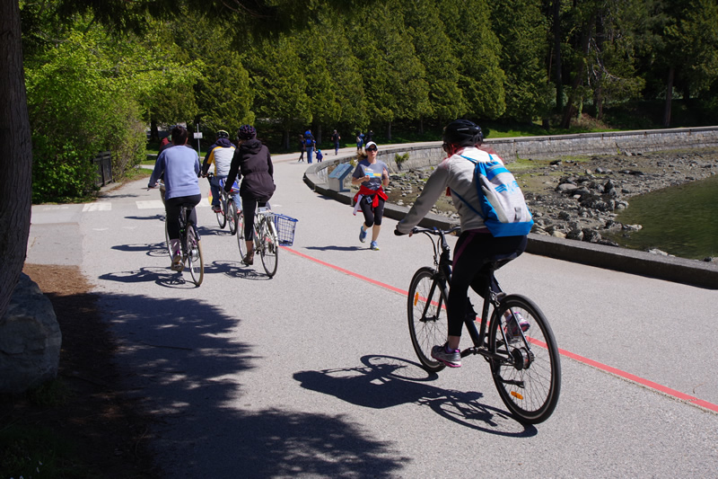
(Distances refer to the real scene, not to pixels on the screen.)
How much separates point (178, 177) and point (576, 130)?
202 ft

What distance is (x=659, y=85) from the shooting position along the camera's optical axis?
7144 centimetres

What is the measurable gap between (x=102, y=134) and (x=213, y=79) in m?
23.6

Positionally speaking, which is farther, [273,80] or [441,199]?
[273,80]

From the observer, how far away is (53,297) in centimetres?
764

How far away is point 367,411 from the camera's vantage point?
452 cm

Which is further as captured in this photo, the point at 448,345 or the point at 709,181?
the point at 709,181

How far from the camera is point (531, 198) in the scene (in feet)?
87.2

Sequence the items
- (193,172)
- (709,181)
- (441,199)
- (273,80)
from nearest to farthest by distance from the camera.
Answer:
(193,172), (441,199), (709,181), (273,80)

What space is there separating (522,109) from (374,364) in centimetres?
6177

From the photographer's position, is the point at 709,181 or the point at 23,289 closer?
the point at 23,289

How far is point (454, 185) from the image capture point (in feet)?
14.2

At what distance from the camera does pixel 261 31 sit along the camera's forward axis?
21.1 ft

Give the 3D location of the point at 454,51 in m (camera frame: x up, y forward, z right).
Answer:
(17.60, 61.06, 8.97)

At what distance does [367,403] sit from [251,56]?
4308 cm

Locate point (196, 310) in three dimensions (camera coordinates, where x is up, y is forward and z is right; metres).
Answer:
(-0.78, 7.18, -1.80)

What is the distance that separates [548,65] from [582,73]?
53.8 ft

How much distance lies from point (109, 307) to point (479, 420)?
4680mm

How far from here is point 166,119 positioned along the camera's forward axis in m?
40.5

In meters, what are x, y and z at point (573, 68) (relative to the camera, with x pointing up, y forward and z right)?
(18.97, 72.38, 23.91)

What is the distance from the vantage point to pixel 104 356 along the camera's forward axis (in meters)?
5.67

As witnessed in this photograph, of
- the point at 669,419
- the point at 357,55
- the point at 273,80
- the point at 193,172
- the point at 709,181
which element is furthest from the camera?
the point at 357,55

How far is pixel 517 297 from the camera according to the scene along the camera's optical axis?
421 centimetres
